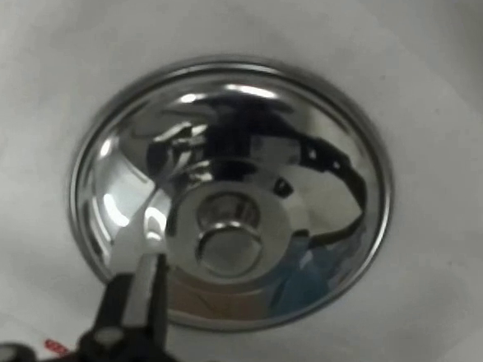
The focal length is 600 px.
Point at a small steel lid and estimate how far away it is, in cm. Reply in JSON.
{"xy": [240, 159], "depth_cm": 16.2}
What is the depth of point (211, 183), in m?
0.17
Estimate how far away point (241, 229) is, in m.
0.17
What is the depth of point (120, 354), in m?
0.11
